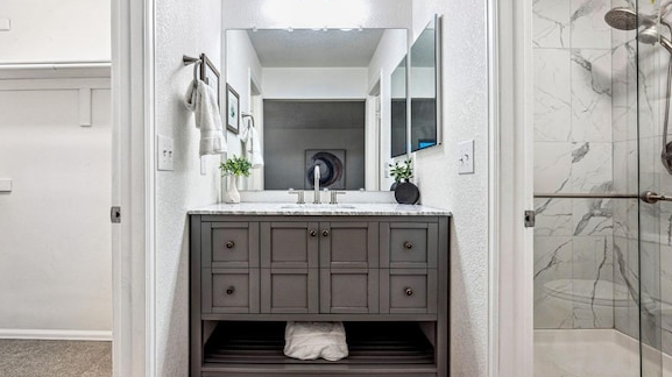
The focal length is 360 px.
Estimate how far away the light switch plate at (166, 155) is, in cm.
144.9
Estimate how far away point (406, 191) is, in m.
2.176
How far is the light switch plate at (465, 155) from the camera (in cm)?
151.0
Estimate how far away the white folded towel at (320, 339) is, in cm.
176.0
